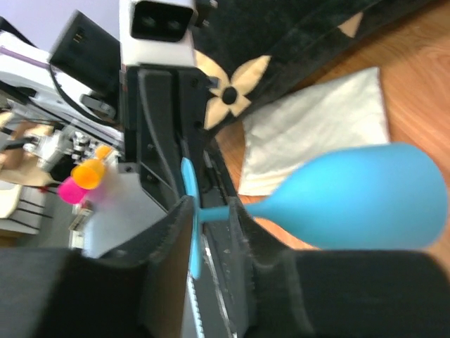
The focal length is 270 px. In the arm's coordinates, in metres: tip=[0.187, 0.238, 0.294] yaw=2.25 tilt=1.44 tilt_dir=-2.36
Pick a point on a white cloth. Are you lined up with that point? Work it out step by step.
White cloth: at (336, 114)
Where the gripper would land, going straight down: (351, 276)
Gap right in the image ≈ 0.035 m, ignoring height (the point only appears left of the landing spot because of the viewpoint)
Gap up in the image ≈ 0.241 m
Image right, in the arm's axes = (cos(yaw), sin(yaw)) = (cos(2.25), sin(2.25)) = (-0.628, 0.778)
Image up, in the arm's axes = (-sin(yaw), cos(yaw)) = (-0.778, -0.628)
Move = gap right · image right + gap up · image up = 0.035 · (-0.628, 0.778) + 0.241 · (-0.778, -0.628) = (-0.209, -0.124) m
Goal = tip + move = (0.187, 0.238) + (-0.209, -0.124) = (-0.022, 0.114) m
Length of the move = √((-0.209)² + (-0.124)²) = 0.243 m
Lined up (within 0.02 m)? 0.243 ≥ 0.02, so no
